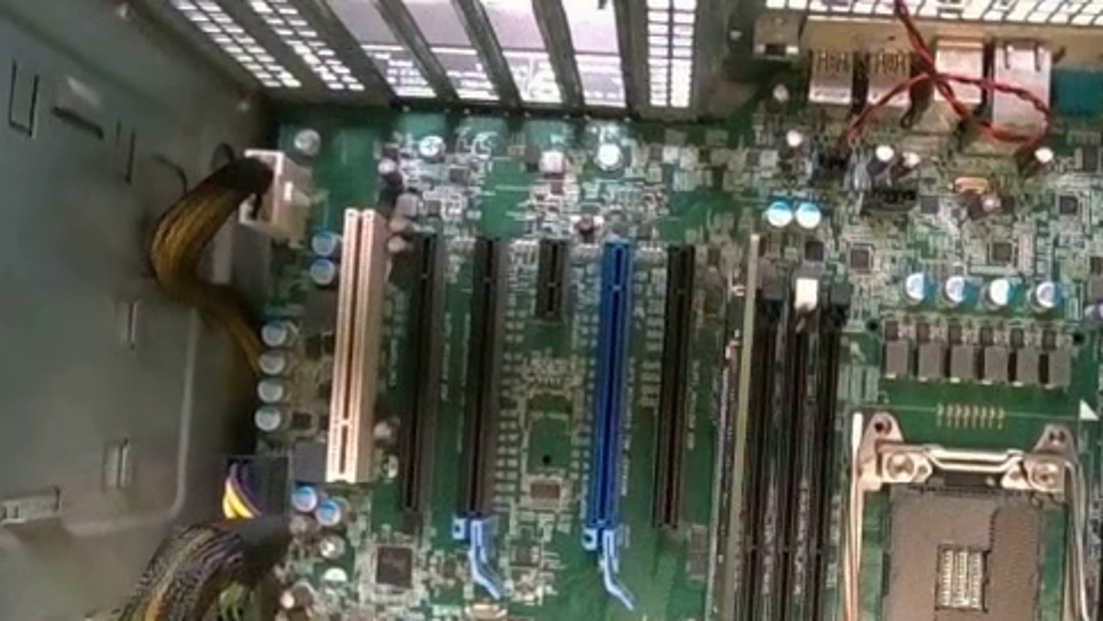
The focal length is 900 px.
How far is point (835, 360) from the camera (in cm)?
28.3
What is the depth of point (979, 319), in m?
0.288
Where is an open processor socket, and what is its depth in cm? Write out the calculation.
Location: (969, 578)
Edges: (848, 560), (1082, 566)
Apparent size = √((1082 - 848)² + (566 - 560)²) = 234 px
Physical size ≈ 7.6 cm
Distance = focal length · physical size / apparent size = 900 · 7.6 / 234 = 29.2 cm
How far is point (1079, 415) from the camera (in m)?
0.287
